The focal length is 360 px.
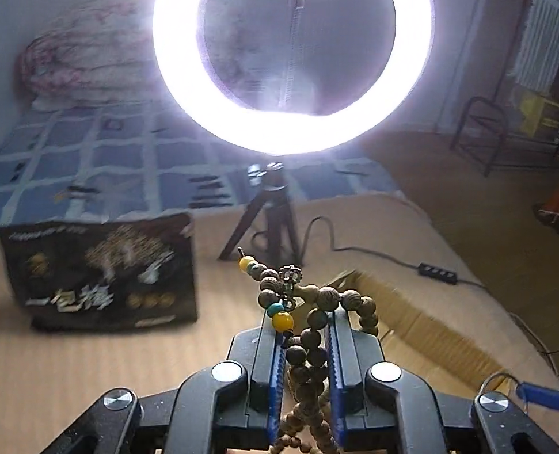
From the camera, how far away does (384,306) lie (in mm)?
446

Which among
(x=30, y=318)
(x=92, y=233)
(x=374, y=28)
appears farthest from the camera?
(x=30, y=318)

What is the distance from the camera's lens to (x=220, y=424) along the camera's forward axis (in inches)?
2.67

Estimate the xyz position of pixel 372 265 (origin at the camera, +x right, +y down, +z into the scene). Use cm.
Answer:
(15.0, 6.3, 55.9)

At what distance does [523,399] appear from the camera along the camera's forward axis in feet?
0.771

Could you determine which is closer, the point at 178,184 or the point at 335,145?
the point at 335,145

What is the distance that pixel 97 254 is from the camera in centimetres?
35.1

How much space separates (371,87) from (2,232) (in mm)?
417

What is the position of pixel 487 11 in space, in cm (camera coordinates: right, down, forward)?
(126.4, -132.8, 160.8)

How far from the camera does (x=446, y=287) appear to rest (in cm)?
53.4

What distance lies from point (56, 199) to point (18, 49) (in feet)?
1.984

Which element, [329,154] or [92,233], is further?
[329,154]

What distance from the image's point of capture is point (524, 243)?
1268 mm

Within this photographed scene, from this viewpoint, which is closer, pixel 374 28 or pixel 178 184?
pixel 374 28

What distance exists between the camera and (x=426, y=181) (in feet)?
5.131

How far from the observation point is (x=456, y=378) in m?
0.388

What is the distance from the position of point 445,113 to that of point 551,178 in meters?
0.911

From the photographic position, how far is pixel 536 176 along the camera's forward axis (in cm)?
187.8

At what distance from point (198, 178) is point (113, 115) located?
0.419 meters

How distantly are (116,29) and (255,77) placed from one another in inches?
24.78

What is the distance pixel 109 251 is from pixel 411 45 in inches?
14.64

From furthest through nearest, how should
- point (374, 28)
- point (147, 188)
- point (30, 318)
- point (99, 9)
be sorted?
point (99, 9), point (147, 188), point (30, 318), point (374, 28)

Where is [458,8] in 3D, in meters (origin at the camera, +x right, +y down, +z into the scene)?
(1.014, -1.260, 1.570)
